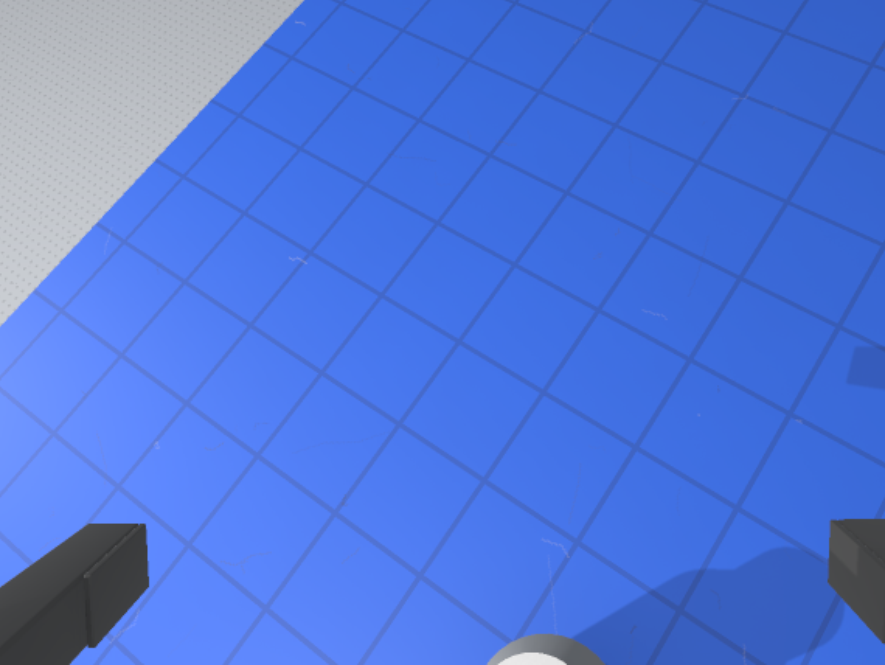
From where the fingers are now, what move reaches point (x=854, y=90)? Give all three directions. -> 7.5 in right; 4.2 in up; 12.8 in forward
Lateral shift needed to align the end effector with point (x=89, y=370)? -> 7.9 in left
How far forward of the tool tip is point (x=89, y=370), along the tool axis? -> About 11.9 in
